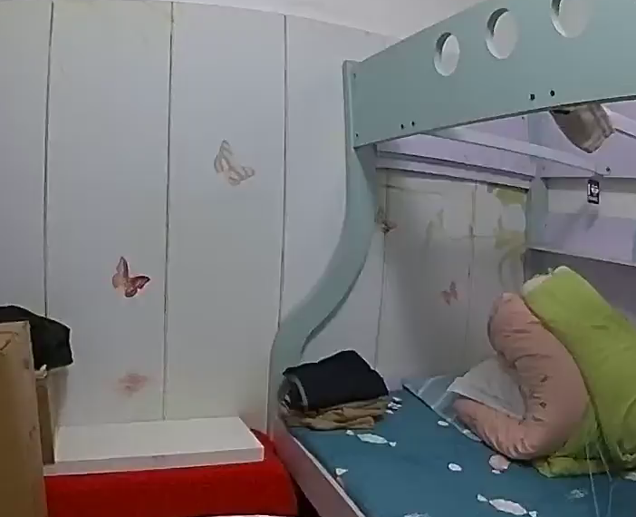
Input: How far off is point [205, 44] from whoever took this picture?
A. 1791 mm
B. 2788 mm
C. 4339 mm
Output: A
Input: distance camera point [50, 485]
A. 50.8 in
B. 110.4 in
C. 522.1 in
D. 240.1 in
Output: A
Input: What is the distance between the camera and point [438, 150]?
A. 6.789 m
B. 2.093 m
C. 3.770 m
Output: B
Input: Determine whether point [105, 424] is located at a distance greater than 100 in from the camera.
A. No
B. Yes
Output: A
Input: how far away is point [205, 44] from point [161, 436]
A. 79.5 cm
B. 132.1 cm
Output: B
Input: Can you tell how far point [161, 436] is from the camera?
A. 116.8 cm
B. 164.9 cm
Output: B
